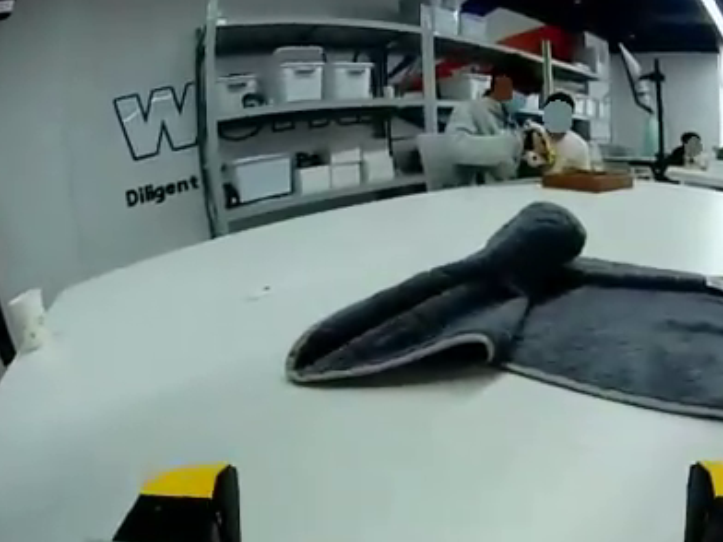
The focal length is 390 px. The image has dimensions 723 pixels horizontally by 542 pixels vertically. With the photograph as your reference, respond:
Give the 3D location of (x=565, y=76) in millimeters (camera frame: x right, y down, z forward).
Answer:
(2159, -2291, 3606)

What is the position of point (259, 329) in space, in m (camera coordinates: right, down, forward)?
(-0.119, 0.064, 0.435)

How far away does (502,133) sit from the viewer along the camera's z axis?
152.5cm

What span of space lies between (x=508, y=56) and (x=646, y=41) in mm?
3430

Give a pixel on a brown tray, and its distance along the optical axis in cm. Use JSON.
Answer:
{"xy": [589, 179], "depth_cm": 118.5}

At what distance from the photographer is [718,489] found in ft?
0.181

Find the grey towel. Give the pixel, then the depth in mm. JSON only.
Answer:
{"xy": [596, 327], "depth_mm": 301}

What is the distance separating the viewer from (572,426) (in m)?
0.207

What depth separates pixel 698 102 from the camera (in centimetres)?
377.8

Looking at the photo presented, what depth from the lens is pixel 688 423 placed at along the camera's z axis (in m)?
0.173

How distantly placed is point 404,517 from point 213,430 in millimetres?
165

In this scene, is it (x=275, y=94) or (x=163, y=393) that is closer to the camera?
(x=163, y=393)

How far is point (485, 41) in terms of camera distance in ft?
9.012

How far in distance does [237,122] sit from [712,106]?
611.7 centimetres

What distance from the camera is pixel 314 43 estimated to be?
2.528 m

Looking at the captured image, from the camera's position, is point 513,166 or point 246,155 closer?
point 513,166

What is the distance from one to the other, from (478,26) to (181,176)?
2581mm

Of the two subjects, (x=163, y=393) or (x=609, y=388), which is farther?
(x=163, y=393)

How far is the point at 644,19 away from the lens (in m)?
3.342
